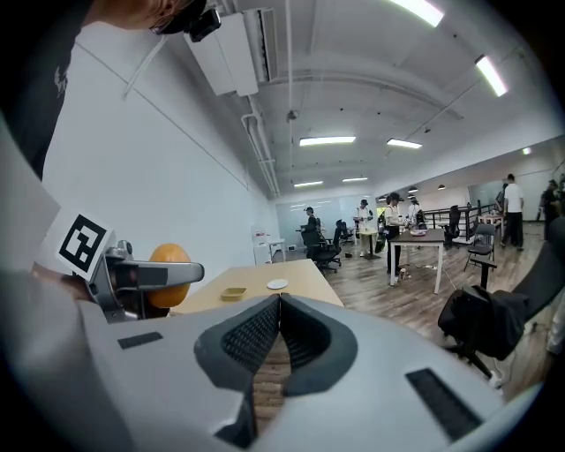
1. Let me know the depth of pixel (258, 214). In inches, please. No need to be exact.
134 inches
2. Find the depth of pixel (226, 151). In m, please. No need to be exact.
1.76 metres
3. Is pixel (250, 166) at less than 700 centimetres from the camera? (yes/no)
yes
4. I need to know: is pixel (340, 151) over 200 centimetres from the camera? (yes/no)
yes
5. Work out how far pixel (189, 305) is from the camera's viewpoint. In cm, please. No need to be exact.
65 centimetres
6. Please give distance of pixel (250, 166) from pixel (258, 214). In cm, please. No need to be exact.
127 centimetres
